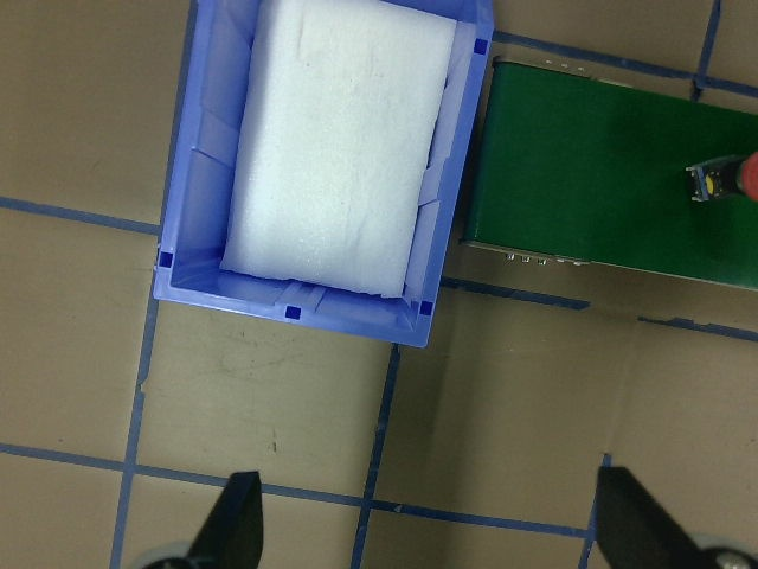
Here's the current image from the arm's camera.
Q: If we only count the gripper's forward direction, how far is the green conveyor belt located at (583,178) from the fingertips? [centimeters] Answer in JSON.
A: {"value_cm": 32.3}
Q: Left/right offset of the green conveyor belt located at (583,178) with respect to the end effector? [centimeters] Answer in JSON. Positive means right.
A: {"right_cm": 15.6}
